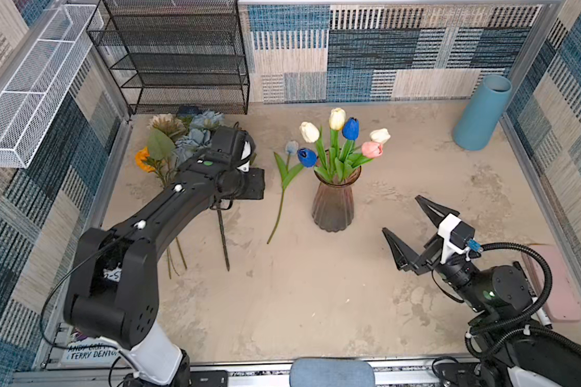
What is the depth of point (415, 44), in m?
1.137
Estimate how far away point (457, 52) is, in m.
1.158
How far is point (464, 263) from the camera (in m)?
0.680
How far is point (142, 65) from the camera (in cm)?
112.5
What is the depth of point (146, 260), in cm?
45.3
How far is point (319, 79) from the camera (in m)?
1.217
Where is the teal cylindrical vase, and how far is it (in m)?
(480, 123), 1.067 m
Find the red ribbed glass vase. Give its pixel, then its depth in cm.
(332, 210), 92.6 cm
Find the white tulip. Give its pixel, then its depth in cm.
(380, 135), 83.9 cm
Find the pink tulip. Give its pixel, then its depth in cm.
(370, 150), 74.2 cm
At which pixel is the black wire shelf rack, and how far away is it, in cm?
(159, 51), 112.0 cm
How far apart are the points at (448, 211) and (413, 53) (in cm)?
59.0
